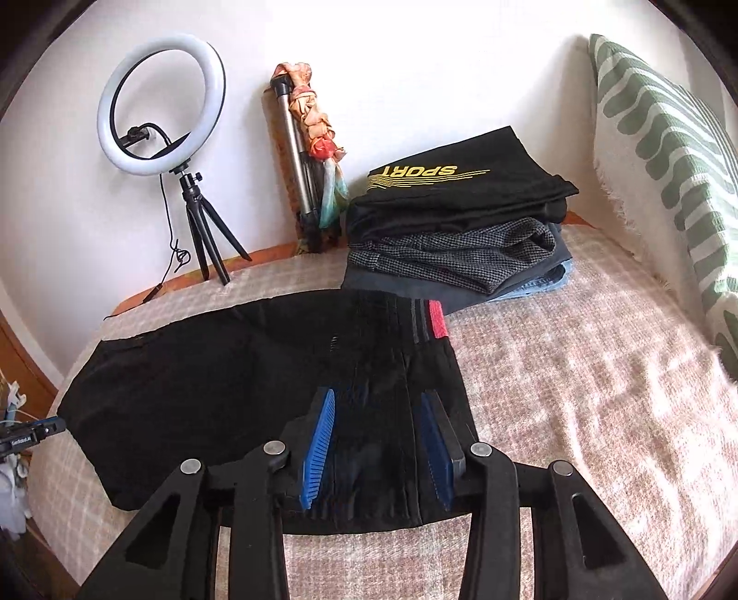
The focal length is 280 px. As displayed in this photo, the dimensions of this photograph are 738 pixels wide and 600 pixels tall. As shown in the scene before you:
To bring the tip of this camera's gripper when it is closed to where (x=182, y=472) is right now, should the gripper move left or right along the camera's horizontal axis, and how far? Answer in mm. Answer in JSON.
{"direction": "left", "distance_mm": 56}

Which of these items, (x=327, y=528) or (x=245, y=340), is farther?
(x=245, y=340)

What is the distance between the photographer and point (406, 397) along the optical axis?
216mm

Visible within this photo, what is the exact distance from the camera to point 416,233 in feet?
0.890

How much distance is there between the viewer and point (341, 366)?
0.255m

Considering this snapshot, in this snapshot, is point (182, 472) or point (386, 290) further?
point (386, 290)

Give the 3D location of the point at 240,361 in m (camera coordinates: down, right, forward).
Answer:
(0.045, -0.142, 0.282)

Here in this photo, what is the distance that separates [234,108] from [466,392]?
548 millimetres

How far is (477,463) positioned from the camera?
70 mm

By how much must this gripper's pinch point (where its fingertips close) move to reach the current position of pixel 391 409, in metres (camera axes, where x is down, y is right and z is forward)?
(0.032, 0.014, 0.083)

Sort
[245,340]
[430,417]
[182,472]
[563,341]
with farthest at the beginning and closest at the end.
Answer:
1. [245,340]
2. [563,341]
3. [430,417]
4. [182,472]

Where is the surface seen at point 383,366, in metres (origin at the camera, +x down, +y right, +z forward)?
(0.039, 0.010, 0.241)

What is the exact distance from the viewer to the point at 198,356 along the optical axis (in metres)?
0.305

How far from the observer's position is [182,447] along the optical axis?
20.5 cm

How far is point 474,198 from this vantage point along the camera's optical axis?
0.235 m

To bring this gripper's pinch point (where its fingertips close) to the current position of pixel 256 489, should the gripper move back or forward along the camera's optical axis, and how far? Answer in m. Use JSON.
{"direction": "back", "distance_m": 0.070}

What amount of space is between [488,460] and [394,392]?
15.4cm

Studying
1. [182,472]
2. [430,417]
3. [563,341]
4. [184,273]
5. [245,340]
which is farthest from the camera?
[184,273]

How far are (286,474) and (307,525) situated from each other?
4.87 inches

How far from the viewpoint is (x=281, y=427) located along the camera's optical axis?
213 millimetres

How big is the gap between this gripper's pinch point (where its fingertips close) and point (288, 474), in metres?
0.065

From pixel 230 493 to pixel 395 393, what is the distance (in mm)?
169

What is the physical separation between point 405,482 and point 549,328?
0.678 ft

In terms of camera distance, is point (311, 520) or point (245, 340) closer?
point (311, 520)

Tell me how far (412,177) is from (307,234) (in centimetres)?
18.3

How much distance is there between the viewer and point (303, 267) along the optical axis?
430 mm

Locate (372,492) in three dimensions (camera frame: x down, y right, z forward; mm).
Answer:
(114, 1, 164)
